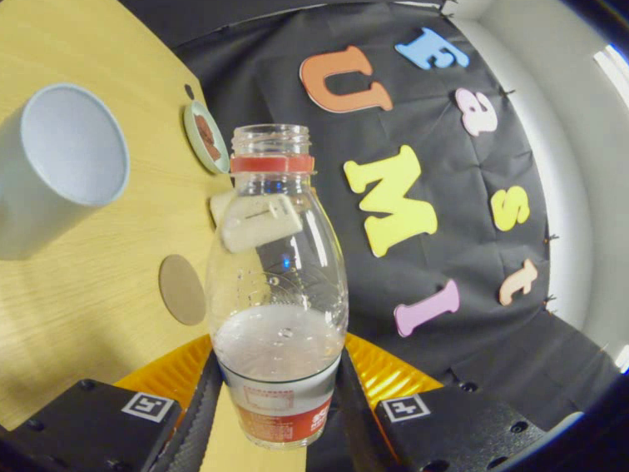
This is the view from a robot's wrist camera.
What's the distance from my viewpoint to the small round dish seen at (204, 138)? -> Maybe 59.3 centimeters.
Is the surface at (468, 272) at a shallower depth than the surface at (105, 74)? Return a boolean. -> false
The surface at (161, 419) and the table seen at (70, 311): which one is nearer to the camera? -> The surface at (161, 419) is nearer.
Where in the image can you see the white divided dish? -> The camera can't see the white divided dish from here.
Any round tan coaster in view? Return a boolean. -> true
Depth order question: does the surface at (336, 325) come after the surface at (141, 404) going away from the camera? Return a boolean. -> true
